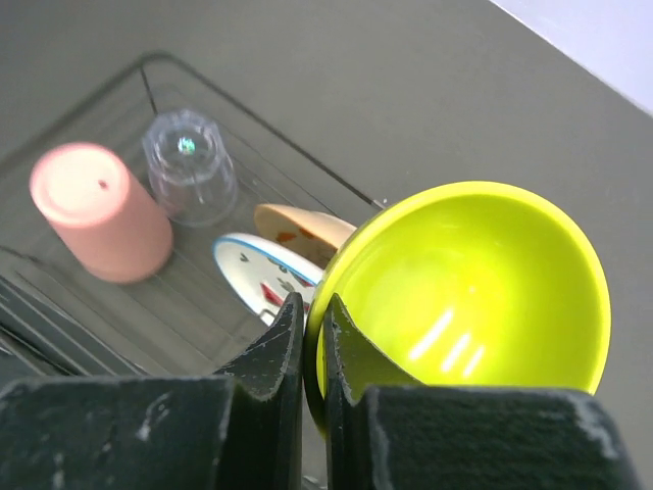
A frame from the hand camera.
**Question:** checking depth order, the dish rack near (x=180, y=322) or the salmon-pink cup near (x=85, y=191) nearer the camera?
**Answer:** The salmon-pink cup is nearer the lens.

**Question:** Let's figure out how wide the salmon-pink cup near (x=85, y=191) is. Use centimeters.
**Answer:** Approximately 6.9 cm.

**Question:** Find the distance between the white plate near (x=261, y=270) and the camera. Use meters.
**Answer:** The camera is 0.325 m from the white plate near (x=261, y=270).

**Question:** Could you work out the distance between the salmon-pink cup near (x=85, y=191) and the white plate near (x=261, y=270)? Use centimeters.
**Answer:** About 13.7 cm.

